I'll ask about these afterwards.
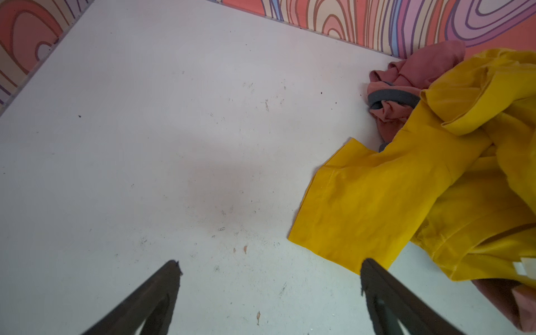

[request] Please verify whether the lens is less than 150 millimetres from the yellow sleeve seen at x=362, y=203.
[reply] no
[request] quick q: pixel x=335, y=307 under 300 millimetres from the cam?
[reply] yes
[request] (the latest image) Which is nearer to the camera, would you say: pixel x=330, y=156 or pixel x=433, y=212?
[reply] pixel x=433, y=212
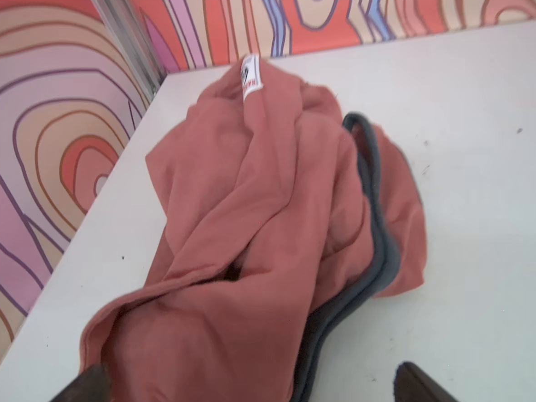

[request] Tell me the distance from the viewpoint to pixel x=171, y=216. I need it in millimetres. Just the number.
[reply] 217
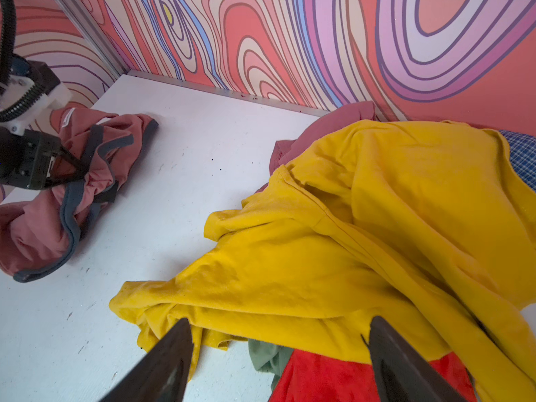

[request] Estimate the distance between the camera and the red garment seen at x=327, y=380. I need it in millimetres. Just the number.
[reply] 191
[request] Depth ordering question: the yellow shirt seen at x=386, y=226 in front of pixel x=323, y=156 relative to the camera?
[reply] yes
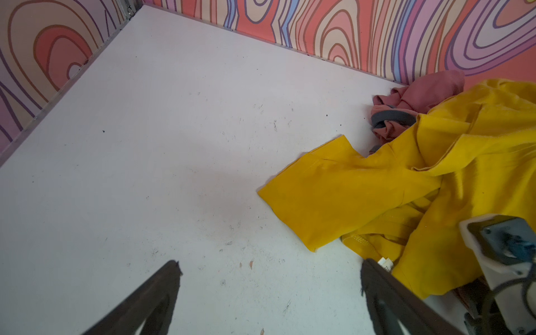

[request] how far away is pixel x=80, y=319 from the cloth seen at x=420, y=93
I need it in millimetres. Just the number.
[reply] 574
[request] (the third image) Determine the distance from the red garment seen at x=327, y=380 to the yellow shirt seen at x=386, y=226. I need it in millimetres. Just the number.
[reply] 134
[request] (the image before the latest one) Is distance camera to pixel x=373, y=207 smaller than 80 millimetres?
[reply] no
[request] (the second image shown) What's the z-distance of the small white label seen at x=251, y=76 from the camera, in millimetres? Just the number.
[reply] 229
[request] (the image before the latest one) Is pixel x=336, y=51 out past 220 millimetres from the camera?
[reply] yes
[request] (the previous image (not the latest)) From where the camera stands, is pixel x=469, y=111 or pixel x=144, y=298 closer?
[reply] pixel x=144, y=298
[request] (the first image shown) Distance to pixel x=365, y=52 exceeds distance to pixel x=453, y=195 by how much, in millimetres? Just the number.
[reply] 200
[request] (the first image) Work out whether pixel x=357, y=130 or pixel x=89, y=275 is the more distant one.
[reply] pixel x=357, y=130
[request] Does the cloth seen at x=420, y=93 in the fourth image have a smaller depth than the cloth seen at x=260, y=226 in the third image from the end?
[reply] no
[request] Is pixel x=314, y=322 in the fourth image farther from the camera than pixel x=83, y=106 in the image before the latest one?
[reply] no
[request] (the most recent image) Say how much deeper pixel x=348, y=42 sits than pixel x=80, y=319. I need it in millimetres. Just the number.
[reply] 251
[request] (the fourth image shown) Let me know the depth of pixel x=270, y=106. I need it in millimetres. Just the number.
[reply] 336
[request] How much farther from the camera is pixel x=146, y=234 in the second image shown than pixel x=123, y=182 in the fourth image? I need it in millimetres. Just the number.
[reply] 51
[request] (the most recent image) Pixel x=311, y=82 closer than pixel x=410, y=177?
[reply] no
